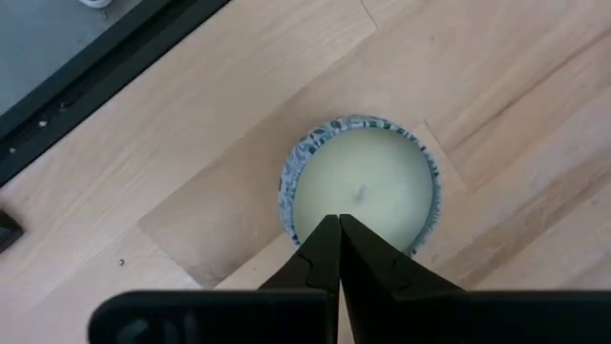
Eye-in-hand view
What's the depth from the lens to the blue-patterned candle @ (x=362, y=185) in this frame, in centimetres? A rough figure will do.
Around 12 centimetres.

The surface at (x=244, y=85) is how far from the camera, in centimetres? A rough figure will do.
I'd estimate 13 centimetres.

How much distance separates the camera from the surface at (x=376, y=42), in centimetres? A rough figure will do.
Roughly 14 centimetres.

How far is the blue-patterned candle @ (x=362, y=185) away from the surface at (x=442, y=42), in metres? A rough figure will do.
Best guess: 0.08 metres.

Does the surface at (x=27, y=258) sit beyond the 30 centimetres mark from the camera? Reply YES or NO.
NO

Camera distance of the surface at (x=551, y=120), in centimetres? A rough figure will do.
Approximately 15 centimetres.

